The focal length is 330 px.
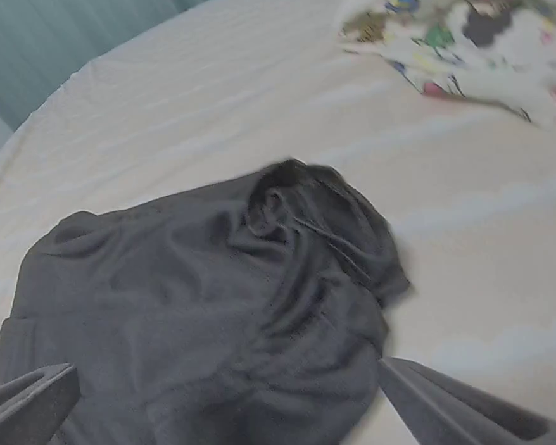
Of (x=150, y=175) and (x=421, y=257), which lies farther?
(x=150, y=175)

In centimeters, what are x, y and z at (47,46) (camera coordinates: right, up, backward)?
(-133.4, 105.4, -148.2)

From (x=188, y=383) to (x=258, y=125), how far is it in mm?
236

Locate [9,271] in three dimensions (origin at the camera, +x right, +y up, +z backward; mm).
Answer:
(-319, -65, -312)

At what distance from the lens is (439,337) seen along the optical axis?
0.14 m

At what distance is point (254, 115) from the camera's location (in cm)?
32.5

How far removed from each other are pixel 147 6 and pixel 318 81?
153.1 cm

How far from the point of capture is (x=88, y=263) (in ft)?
0.80

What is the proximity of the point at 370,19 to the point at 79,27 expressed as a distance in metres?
1.82

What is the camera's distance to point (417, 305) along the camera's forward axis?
15.8 centimetres

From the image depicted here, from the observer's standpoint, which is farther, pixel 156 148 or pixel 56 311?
pixel 156 148

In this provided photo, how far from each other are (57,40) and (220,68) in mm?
1744

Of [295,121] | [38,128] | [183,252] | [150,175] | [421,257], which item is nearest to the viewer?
[421,257]

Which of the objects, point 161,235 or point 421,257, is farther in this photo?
point 161,235

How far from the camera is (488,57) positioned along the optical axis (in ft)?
0.68

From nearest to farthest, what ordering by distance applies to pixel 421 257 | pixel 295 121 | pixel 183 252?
pixel 421 257
pixel 183 252
pixel 295 121

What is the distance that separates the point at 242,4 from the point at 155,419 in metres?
0.88

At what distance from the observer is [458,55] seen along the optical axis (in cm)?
22.6

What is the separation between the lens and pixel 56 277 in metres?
0.24

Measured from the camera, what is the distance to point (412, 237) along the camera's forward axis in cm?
18.2

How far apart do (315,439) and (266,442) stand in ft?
0.07

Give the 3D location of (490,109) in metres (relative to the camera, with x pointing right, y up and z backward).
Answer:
(0.159, 0.080, -0.217)

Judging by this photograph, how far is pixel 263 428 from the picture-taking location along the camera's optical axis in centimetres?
13.4
